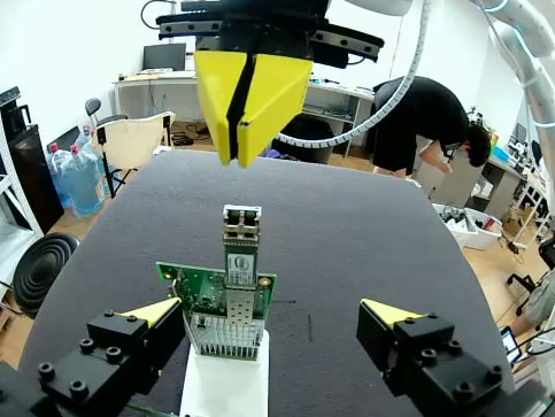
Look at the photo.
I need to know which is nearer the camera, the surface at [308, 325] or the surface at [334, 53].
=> surface at [334, 53]
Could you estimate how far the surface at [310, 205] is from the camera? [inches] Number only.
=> 17.3
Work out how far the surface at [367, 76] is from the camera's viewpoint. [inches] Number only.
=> 95.4
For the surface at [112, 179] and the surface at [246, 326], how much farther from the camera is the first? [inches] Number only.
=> 39.9
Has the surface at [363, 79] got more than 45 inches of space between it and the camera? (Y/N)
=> Y.
